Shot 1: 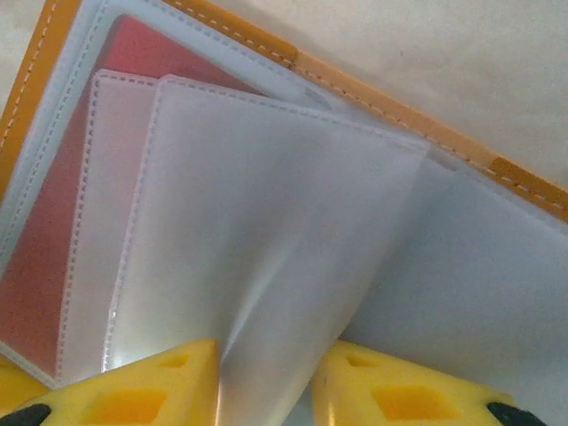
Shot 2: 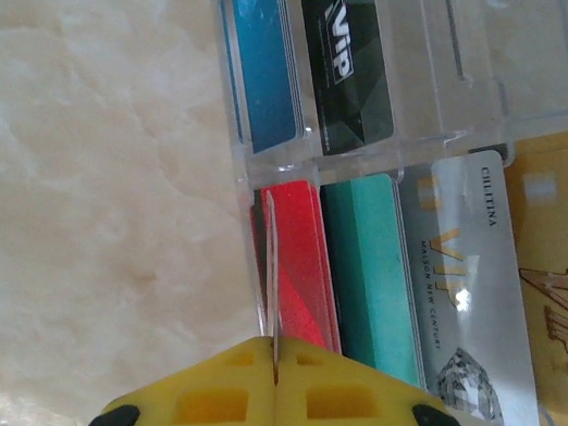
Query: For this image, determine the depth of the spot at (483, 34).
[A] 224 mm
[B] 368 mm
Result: [A] 224 mm
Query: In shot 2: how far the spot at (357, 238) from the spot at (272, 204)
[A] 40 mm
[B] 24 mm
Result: [A] 40 mm
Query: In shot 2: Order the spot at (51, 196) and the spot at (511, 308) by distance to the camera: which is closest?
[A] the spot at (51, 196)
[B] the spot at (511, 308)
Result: [B] the spot at (511, 308)
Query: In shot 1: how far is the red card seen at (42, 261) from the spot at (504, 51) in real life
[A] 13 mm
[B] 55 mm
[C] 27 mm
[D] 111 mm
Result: [D] 111 mm
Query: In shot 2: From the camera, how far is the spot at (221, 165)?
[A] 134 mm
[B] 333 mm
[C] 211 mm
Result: [C] 211 mm
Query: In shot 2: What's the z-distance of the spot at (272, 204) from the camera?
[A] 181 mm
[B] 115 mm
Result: [A] 181 mm
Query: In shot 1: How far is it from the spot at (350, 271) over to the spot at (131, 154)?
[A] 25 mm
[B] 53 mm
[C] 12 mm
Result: [B] 53 mm
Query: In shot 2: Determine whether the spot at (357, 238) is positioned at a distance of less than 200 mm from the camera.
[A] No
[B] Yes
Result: [B] Yes
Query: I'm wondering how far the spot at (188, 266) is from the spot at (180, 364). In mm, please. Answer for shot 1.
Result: 19 mm.
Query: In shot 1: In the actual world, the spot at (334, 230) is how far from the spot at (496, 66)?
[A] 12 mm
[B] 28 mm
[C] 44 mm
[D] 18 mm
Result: [C] 44 mm
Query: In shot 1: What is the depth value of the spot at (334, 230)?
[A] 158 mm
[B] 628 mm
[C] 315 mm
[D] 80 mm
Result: [D] 80 mm
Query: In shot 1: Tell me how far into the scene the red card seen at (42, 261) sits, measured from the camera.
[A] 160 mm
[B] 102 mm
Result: [B] 102 mm
